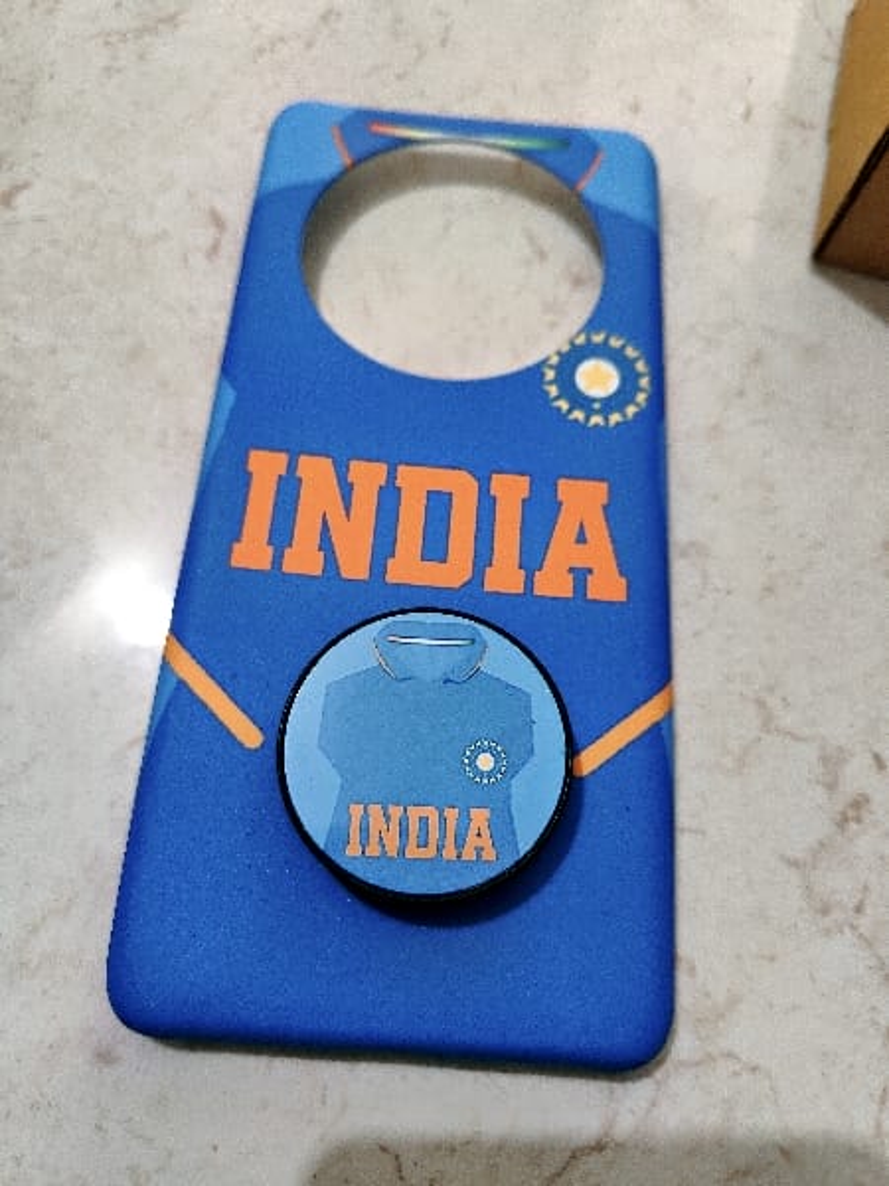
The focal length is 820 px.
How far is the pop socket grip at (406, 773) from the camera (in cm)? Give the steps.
Edges: (279, 755), (570, 755)
Real size ≈ 4.1 cm
Size in the image = 570 - 279 = 291 px
Distance from the camera = focal length × real size / size in the image = 820 × 4.1 / 291 = 11.6 cm
